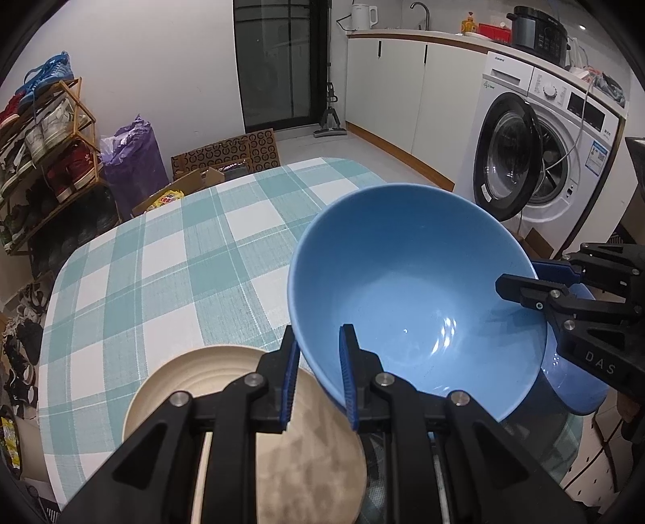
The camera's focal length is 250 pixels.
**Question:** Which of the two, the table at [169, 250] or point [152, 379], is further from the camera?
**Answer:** The table at [169, 250]

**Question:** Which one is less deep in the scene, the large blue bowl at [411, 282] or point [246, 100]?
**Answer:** The large blue bowl at [411, 282]

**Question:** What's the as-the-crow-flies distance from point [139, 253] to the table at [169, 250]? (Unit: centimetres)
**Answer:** 6.5 centimetres

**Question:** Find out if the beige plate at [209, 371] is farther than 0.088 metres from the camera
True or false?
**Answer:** True

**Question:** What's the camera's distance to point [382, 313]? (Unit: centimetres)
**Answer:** 19.4 centimetres

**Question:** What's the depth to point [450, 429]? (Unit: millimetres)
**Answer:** 57 millimetres

